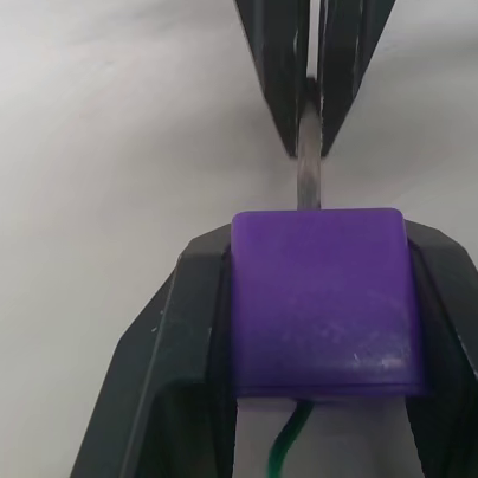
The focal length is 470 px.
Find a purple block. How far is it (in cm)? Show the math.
Position in the image: (322, 302)
Opposite edges: (323, 211), (329, 396)
Size in pixels = sqrt((329 - 323)^2 + (396 - 211)^2) = 185 px
Real size ≈ 2.8 cm
Depth = focal length * real size / size in pixels = 470 * 2.8 / 185 = 7.1 cm
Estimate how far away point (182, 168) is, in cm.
11.9
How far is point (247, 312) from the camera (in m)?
0.071
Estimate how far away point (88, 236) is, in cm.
11.3
